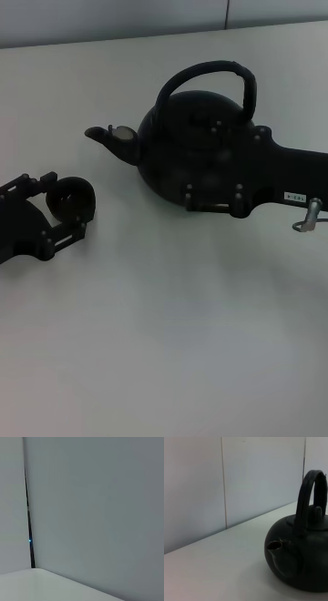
The depth of point (49, 548) is 87.4 cm.
The camera sees the pale grey-white wall at (104, 453) at a depth of 69.8 cm.
The real-world distance between the pale grey-white wall at (104, 453) and point (157, 584) is approximately 21.5 cm.
From the camera's viewpoint, the closer of point (128, 438) and point (39, 451) is point (128, 438).
Point (146, 516) has a depth from the camera of 64.7 cm.
In camera coordinates, point (37, 596) has a depth of 73.8 cm.
Seen from the camera, point (157, 584) lies at a depth of 64.9 cm.
The distance from point (128, 438) to point (151, 584) is 21.5 cm.
